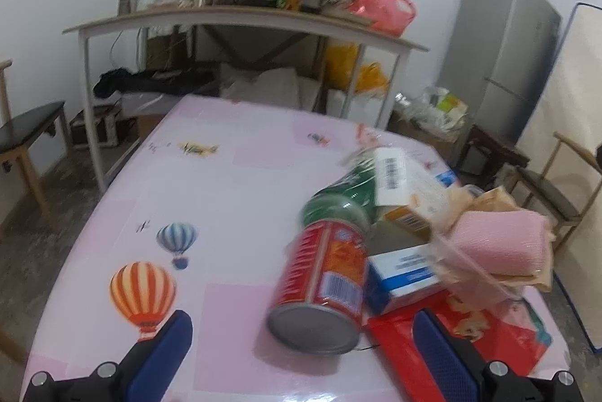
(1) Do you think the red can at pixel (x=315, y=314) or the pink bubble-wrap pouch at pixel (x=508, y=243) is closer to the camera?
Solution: red can
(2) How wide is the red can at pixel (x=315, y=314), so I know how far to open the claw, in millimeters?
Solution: 54
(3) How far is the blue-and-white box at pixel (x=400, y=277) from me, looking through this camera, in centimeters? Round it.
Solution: 22
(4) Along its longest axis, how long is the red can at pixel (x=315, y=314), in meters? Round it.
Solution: 0.10
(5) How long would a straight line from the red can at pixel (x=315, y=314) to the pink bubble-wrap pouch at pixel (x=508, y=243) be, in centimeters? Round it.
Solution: 18
